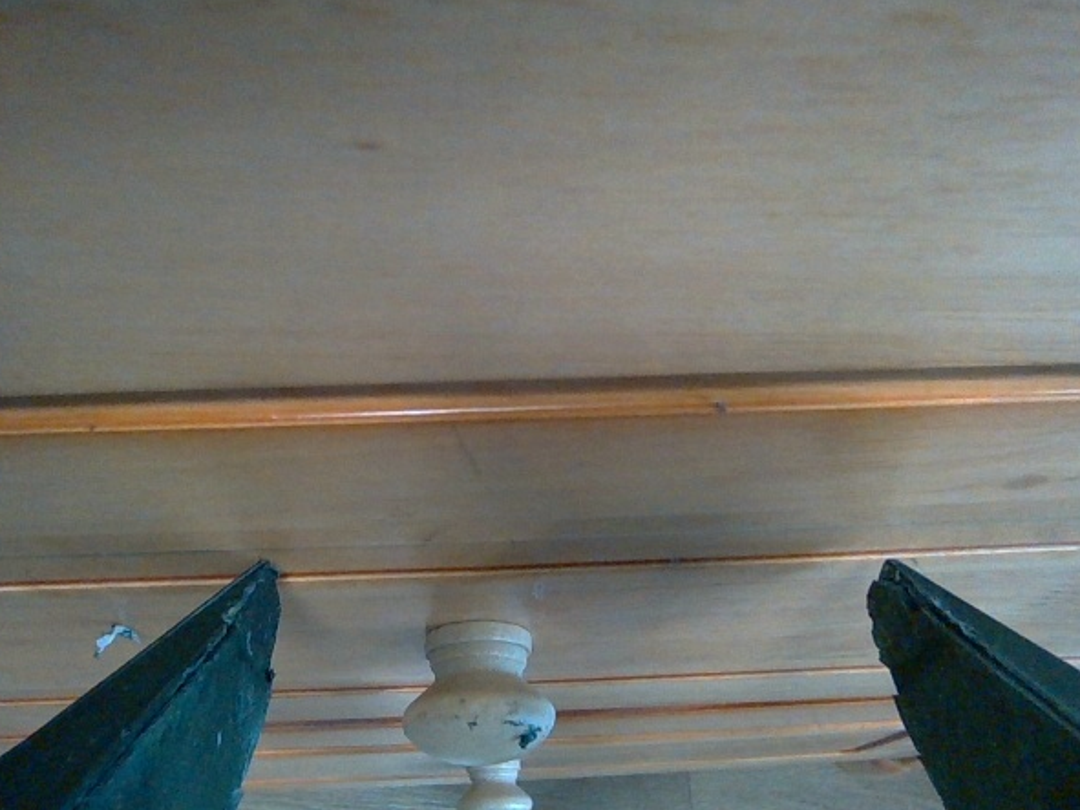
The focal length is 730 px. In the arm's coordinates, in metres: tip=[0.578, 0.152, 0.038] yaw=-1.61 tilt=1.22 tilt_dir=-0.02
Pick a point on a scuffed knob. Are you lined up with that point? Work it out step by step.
Scuffed knob: pixel (477, 704)
Spot straight below the gripper: (557, 574)
Error right in the image ≈ -0.012 m
Error up in the image ≈ -0.010 m
Image right, in the arm's axes = (cos(yaw), sin(yaw)) = (cos(-1.61), sin(-1.61)) = (-0.039, -0.999)
Image up, in the arm's axes = (-sin(yaw), cos(yaw)) = (0.999, -0.039)
Move = error right × image right + error up × image up = -0.012 × (-0.039, -0.999) + (-0.010) × (0.999, -0.039) = (-0.010, 0.012) m
Goal = tip + move = (0.578, 0.152) + (-0.010, 0.012) = (0.568, 0.164) m
Distance to move = √((-0.010)² + 0.012²) = 0.016 m
Lined up (within 0.02 m)? 0.016 < 0.02, so yes
